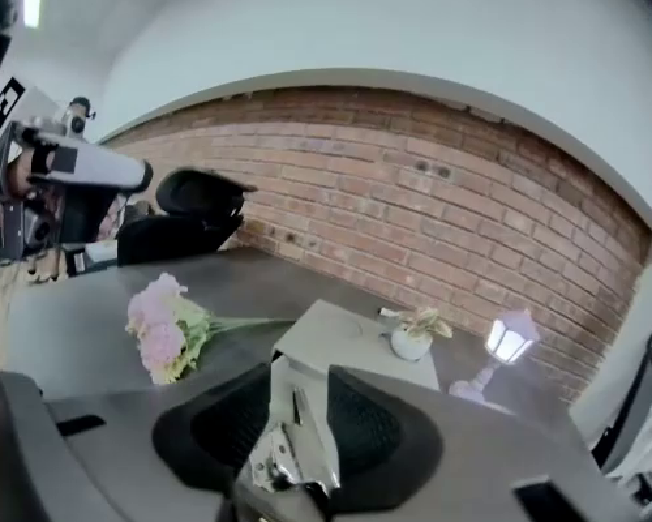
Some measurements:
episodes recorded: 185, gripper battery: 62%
How far back from the lens is point (377, 184)? 64.0 cm
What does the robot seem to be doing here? It seems to be reaching toward or handling the pale box on the table.
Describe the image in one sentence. A wide-angle gripper view of a grey table with pink and pale flowers, a light-coloured box, a small plant in a white pot and a lit lantern-style lamp, with a brick wall and some equipment behind.
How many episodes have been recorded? 185 episodes
